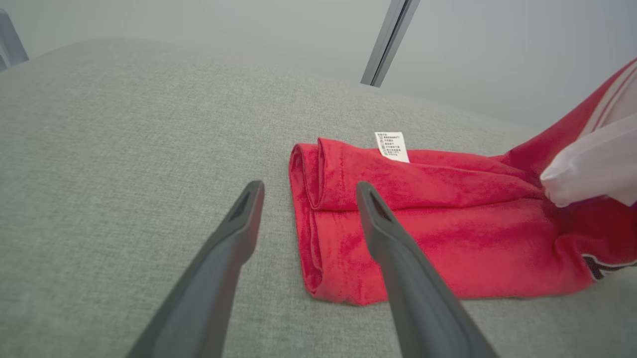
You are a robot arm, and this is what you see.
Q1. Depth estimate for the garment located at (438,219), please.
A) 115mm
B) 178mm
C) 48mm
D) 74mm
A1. B

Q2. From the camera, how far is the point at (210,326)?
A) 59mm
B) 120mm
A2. A

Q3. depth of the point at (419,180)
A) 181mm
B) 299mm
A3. A

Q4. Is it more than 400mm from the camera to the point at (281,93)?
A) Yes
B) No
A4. B

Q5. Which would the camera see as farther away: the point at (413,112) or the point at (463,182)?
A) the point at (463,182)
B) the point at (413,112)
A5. B

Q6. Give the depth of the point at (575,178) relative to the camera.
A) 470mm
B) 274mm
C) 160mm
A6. C

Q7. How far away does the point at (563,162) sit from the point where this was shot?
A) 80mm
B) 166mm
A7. B

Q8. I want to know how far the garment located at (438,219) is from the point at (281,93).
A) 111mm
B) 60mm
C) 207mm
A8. C

